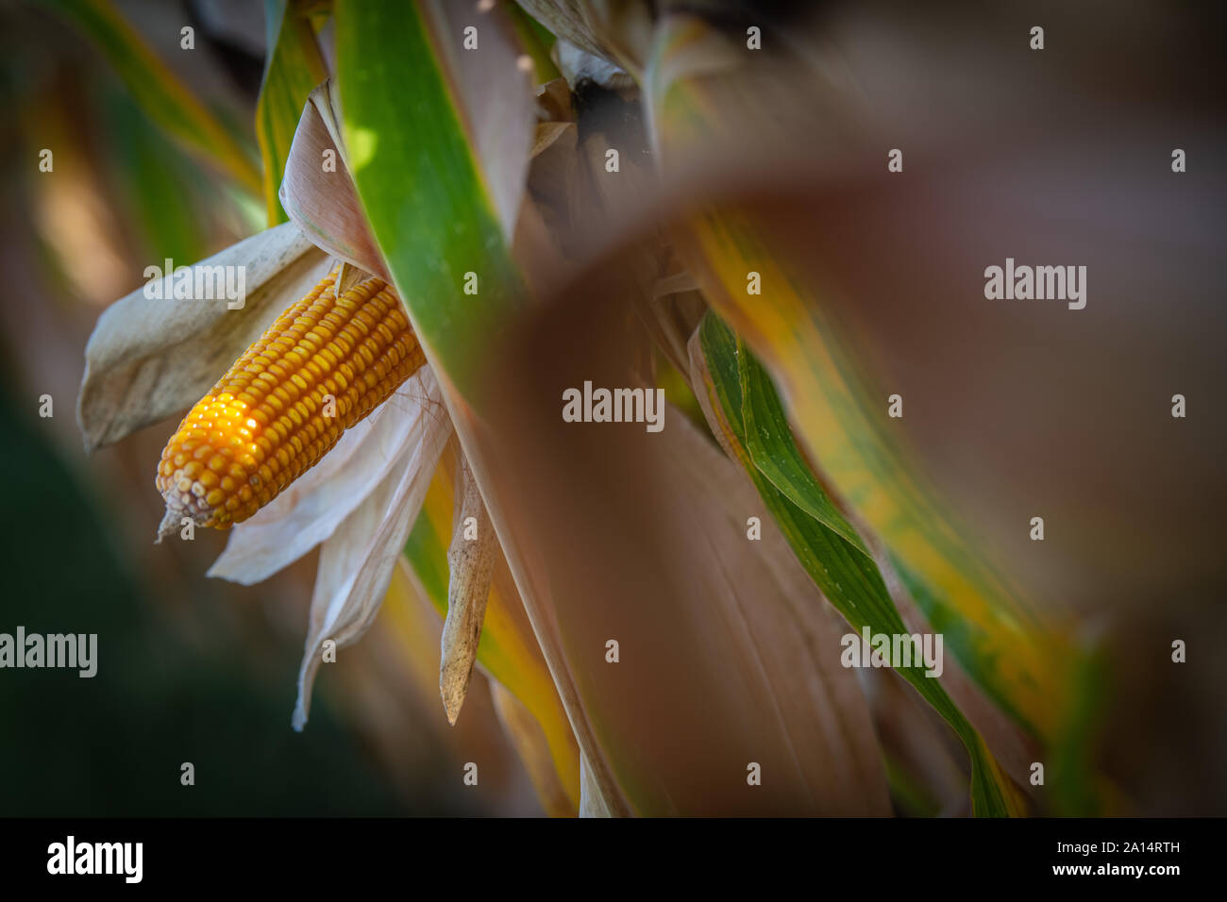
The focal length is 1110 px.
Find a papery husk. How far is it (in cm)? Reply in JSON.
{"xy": [368, 551], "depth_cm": 56.8}
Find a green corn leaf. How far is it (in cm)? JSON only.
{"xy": [823, 539], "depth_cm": 54.7}
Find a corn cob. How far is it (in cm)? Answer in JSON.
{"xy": [286, 403], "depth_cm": 48.1}
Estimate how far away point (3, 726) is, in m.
0.650
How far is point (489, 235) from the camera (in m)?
0.493
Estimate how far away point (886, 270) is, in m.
0.533
